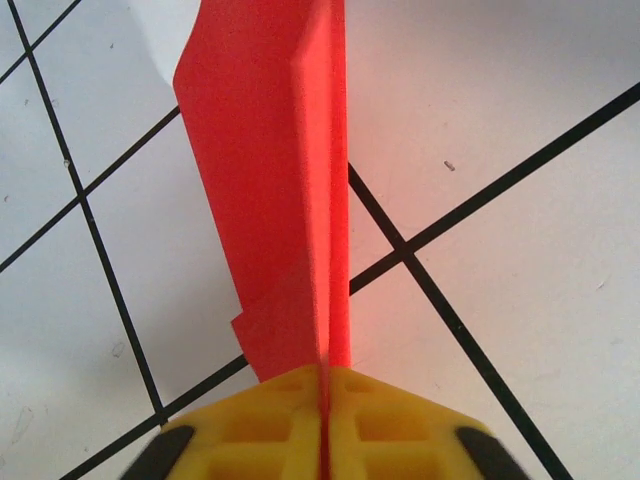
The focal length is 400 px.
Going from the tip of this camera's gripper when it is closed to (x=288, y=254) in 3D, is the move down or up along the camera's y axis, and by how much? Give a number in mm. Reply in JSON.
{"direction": "up", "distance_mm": 30}

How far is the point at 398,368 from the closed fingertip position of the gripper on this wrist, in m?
0.026

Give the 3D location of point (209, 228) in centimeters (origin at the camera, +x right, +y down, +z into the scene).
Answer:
(-3.9, -0.5, 14.2)

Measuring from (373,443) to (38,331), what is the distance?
16.5cm

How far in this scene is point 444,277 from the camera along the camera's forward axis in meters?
0.110

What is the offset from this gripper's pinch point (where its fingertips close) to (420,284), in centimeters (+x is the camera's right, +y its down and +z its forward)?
(2.8, -2.2, 1.8)

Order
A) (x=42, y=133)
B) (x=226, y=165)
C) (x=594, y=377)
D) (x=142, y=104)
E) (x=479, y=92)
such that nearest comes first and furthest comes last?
(x=594, y=377)
(x=479, y=92)
(x=226, y=165)
(x=142, y=104)
(x=42, y=133)

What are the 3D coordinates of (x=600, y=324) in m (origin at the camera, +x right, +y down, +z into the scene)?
(0.068, 0.020, 0.095)

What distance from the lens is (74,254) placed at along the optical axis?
16.5 cm

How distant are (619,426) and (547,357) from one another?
0.020 m

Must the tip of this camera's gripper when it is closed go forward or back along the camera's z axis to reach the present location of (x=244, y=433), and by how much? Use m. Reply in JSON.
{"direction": "back", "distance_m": 0.023}

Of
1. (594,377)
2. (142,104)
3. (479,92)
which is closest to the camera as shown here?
(594,377)

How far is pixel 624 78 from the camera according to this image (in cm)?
10.2

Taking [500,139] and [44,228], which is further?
[44,228]

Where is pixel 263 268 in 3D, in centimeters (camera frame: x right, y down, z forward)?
(-1.8, 0.8, 12.9)

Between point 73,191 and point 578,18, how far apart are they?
19.5 centimetres

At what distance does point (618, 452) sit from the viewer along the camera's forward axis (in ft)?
0.292

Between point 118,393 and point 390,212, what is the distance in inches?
4.62

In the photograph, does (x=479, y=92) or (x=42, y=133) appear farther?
(x=42, y=133)

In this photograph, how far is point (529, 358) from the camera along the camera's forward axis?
99mm

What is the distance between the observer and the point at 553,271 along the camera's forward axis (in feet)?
0.329

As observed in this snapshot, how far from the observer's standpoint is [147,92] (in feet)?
0.548

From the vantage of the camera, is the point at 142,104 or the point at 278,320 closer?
the point at 278,320

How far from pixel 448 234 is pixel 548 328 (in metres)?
0.034

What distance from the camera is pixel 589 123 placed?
0.103m

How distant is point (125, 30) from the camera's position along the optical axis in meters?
0.180

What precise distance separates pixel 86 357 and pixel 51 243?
5.5 cm
